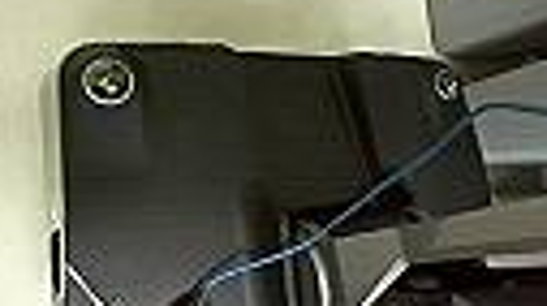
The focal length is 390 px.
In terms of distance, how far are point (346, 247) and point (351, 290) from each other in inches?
1.59

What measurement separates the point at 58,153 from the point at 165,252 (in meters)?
0.157

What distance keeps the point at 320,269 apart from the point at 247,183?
0.134m

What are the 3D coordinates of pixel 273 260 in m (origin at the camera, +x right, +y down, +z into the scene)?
(0.000, 0.119, 0.436)

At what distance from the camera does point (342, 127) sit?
604 millimetres

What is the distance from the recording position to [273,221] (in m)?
0.451

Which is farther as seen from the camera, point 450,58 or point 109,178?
point 450,58

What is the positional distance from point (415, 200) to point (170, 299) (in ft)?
1.222

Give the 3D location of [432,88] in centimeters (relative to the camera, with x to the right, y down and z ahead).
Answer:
(26.6, -10.8, 65.7)

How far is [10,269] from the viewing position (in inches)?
24.04

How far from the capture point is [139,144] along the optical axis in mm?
441

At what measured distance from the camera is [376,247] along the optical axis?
379mm

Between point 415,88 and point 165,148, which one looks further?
point 415,88

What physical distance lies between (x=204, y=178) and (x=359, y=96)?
0.916 feet

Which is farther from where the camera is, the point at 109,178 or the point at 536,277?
the point at 109,178

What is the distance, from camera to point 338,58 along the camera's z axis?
633 mm

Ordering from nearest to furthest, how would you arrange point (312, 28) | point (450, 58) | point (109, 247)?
point (109, 247) → point (312, 28) → point (450, 58)

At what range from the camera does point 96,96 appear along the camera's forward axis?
424mm

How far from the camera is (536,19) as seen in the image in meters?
0.884

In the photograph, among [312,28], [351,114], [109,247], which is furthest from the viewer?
[312,28]

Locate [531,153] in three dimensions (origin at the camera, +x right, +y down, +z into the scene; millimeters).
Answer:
(572, -1, 882)

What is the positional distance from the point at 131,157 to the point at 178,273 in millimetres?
139

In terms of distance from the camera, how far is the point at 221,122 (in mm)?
480
